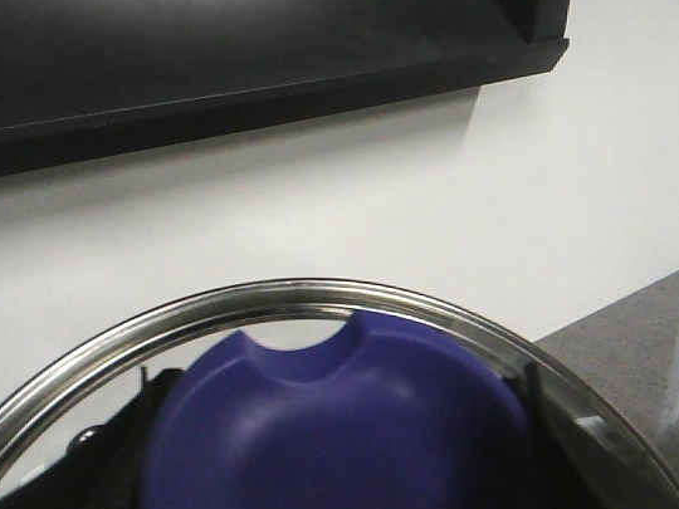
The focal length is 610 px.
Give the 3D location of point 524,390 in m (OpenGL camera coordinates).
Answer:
(0.030, -0.022, -0.101)

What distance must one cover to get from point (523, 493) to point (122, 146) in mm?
270

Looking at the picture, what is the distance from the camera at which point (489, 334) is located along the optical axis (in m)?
0.197

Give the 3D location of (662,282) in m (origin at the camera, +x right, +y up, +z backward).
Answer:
(0.388, -0.033, -0.744)

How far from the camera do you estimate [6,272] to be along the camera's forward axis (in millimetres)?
351

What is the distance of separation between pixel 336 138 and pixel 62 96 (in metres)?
0.204

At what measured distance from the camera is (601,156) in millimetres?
625

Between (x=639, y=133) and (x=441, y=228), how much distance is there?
0.897ft

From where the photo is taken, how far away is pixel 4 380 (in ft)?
1.211

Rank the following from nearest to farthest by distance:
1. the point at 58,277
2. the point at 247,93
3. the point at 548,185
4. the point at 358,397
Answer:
the point at 358,397 < the point at 247,93 < the point at 58,277 < the point at 548,185

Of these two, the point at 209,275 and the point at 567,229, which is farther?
the point at 567,229

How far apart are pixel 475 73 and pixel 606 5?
0.231 metres

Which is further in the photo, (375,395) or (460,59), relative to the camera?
(460,59)

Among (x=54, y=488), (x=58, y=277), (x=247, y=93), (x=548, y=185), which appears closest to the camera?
(x=54, y=488)

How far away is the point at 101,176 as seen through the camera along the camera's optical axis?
36.4 centimetres

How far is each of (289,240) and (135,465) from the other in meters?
0.372

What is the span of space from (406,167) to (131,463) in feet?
1.412

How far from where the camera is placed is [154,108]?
305mm

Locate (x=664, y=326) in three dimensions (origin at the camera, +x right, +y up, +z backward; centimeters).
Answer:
(35.0, -7.7, -66.7)

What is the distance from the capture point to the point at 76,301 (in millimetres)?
379

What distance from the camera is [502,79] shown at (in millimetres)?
433

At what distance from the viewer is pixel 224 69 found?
33.1 cm

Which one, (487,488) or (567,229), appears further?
(567,229)
